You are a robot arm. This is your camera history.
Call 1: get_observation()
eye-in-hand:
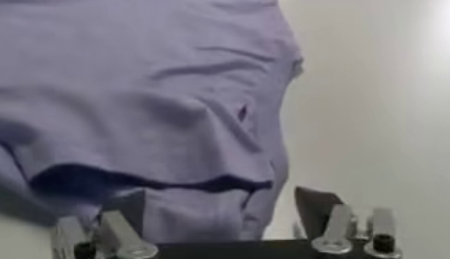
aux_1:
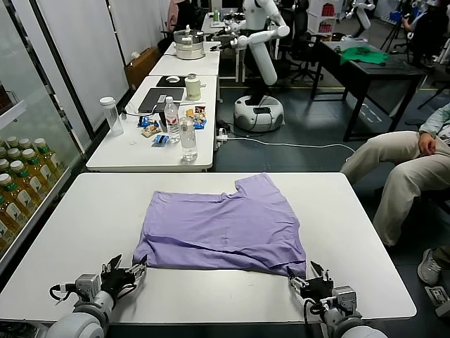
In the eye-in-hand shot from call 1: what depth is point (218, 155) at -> Approximately 26.0 centimetres
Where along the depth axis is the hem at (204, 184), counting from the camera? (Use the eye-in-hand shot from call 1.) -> Approximately 26.0 centimetres
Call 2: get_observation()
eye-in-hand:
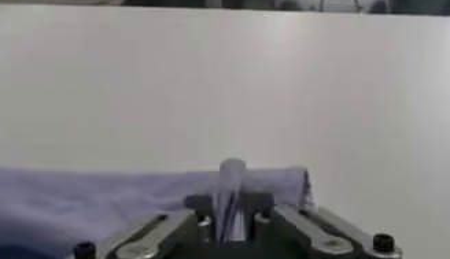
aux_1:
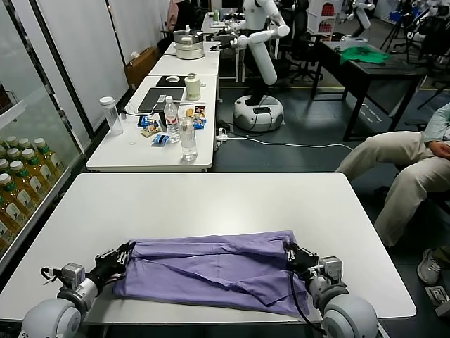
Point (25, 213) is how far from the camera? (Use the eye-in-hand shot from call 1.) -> Approximately 23.3 centimetres
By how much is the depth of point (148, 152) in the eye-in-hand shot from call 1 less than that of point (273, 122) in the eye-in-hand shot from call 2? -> 10.1 centimetres
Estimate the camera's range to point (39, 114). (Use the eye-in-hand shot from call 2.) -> Approximately 39.5 centimetres
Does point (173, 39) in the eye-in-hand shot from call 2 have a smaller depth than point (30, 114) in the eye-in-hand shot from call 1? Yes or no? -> No
